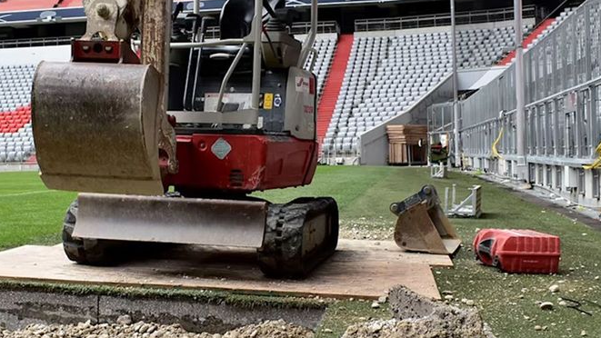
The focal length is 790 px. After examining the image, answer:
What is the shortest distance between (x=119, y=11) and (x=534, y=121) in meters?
12.4

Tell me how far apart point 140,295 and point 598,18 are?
8.12m

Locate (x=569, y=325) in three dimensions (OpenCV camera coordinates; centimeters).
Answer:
(134, 78, 410)

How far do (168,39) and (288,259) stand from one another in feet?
5.06

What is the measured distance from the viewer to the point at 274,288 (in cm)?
472

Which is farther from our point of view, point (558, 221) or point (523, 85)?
point (523, 85)

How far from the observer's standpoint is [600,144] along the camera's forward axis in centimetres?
954

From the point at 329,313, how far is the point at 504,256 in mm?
1866

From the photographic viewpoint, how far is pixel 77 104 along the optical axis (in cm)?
366

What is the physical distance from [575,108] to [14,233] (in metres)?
7.72

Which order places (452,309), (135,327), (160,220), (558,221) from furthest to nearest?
1. (558,221)
2. (160,220)
3. (135,327)
4. (452,309)

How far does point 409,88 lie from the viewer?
32.7 m

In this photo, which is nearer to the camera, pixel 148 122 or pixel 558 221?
pixel 148 122

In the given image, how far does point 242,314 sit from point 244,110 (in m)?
1.46

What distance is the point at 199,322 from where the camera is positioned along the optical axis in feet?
14.8

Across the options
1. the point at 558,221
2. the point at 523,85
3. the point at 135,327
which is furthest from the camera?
the point at 523,85

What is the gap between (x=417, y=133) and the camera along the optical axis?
3093 centimetres

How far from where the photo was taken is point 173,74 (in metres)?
5.81

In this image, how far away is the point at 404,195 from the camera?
44.8ft

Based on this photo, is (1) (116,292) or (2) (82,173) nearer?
(2) (82,173)

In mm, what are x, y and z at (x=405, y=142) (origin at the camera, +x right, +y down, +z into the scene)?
(3994, -1038, 30406)

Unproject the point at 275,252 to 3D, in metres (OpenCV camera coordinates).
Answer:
(-0.16, 0.52, 4.92)

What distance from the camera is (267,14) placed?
565 centimetres
